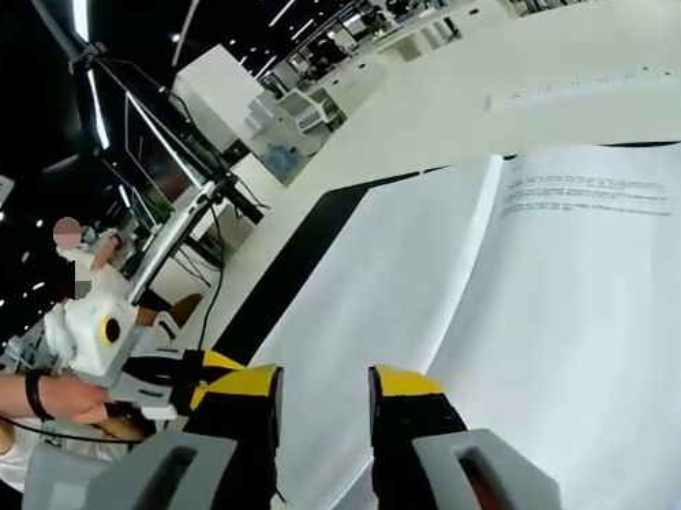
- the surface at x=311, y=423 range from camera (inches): 7
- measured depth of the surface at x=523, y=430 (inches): 3
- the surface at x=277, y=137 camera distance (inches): 145
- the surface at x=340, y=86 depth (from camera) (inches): 97
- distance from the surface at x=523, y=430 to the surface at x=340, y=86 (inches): 116
